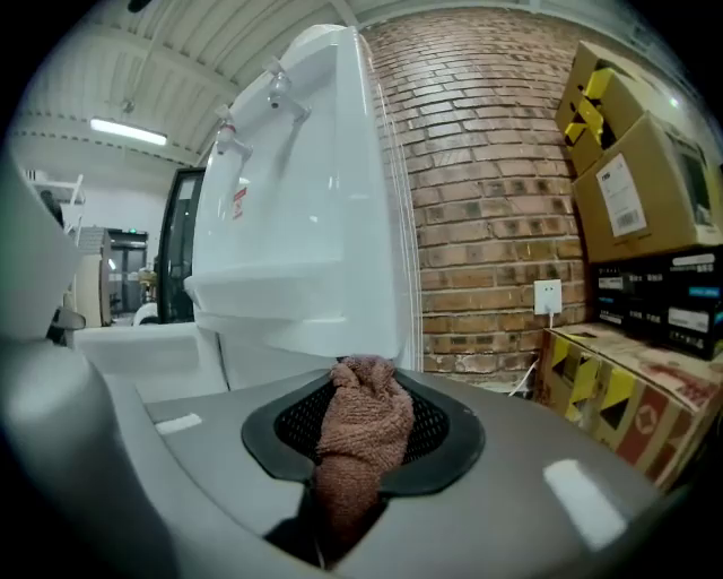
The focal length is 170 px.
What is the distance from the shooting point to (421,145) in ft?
1.458

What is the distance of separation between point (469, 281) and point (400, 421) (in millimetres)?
438

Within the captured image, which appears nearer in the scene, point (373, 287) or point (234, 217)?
point (373, 287)

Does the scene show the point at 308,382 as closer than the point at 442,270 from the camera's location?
Yes

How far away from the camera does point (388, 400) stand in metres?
0.073

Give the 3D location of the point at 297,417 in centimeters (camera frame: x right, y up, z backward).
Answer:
(-3.0, -5.9, -6.1)

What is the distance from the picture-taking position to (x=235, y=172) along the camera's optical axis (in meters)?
0.199

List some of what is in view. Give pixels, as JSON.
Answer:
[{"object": "brown terry cloth", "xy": [359, 435]}]

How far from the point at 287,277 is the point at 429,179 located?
0.517 metres

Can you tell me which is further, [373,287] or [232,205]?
[232,205]

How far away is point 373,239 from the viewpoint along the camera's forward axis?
3.55 inches

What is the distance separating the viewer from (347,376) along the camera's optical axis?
83 millimetres

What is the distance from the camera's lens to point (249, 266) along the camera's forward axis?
16.7 centimetres

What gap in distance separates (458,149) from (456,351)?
59.7 centimetres

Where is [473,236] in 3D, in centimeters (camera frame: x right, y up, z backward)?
(29.2, 12.5, -40.3)

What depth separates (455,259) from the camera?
0.425 metres

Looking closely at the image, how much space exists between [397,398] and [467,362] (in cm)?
45.9

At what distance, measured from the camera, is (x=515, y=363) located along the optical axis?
1.146 feet
